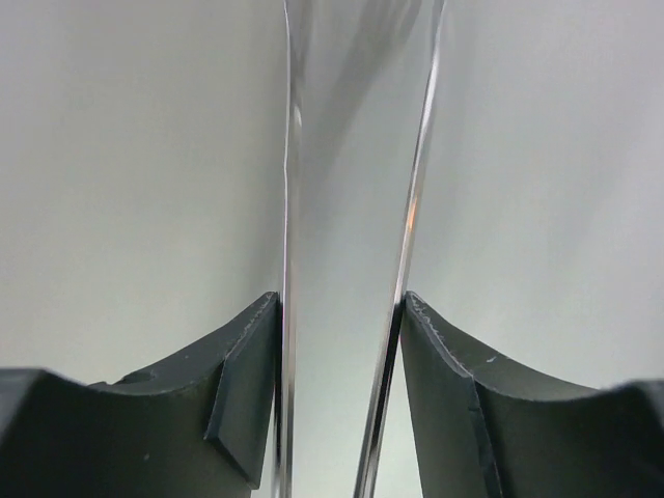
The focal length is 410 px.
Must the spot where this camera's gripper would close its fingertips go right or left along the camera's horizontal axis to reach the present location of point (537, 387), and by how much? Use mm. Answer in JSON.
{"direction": "right", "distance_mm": 31}

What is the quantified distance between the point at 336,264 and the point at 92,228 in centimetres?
13.9

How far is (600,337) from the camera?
0.240 metres

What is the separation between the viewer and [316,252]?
0.754ft

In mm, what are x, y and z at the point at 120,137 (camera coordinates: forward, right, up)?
(218, -117, 61)

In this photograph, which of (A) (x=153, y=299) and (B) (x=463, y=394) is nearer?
(B) (x=463, y=394)

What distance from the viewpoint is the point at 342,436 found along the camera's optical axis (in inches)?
9.87

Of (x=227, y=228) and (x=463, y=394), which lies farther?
(x=227, y=228)

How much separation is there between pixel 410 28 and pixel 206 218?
0.148m

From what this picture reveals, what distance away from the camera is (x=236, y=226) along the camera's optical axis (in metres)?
0.227

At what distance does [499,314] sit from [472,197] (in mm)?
71

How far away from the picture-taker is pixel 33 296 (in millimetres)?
234

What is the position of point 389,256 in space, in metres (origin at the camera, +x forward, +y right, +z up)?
(0.230, 0.030, -0.004)

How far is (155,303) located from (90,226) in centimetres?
5.6

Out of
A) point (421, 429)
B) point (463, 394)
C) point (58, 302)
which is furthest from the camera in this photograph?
point (58, 302)

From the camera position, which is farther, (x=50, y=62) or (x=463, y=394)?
(x=50, y=62)

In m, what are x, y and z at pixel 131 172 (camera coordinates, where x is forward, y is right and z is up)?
(0.221, -0.113, 0.042)

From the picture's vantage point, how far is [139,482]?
54mm

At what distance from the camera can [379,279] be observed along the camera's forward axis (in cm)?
23.3

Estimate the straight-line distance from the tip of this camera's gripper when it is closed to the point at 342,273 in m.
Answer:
0.083

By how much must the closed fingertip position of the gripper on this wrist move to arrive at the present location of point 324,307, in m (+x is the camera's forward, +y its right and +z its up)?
(0.087, -0.009, -0.014)

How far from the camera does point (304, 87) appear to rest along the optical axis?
21.4 cm

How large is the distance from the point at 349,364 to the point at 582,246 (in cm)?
15.1

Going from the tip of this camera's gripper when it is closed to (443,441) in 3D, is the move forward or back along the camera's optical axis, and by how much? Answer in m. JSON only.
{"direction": "back", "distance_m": 0.064}

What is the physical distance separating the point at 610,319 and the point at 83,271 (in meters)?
0.310

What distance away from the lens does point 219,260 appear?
0.757ft

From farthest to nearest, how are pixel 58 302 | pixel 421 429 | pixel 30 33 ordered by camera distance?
pixel 58 302 → pixel 30 33 → pixel 421 429
